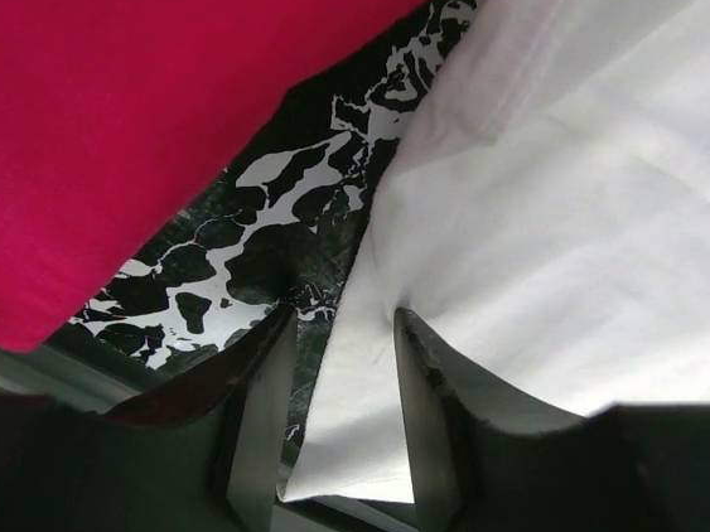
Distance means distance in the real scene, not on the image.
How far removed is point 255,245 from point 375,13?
2.79 inches

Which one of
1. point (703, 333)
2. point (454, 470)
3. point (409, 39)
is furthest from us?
point (703, 333)

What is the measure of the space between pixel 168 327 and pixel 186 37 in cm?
9.9

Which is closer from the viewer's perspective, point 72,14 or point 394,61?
point 72,14

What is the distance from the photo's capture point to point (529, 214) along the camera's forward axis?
127mm

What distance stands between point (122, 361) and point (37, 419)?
14.9 centimetres

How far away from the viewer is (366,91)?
10.7 centimetres

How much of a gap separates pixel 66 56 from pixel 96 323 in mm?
96

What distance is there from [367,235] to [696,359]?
0.124 metres

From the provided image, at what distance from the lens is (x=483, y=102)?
104mm

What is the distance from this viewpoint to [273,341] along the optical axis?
0.374 ft

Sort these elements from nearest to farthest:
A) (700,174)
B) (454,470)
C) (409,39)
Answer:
1. (454,470)
2. (409,39)
3. (700,174)

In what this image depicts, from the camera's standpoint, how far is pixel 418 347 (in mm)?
111

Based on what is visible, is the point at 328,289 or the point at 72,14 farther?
the point at 328,289

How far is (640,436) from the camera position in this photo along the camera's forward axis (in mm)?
33

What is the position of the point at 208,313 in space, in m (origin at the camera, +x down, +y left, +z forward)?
(0.014, 0.044, 0.149)

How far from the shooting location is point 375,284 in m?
0.142

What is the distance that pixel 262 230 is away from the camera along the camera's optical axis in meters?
0.130

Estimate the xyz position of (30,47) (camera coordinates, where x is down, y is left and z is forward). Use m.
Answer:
(-0.034, 0.051, 0.075)

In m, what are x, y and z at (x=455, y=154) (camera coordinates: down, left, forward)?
(-0.026, -0.024, 0.115)

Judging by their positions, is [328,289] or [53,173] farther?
[328,289]

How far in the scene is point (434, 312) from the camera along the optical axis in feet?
0.482

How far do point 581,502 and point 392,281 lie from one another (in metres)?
0.102
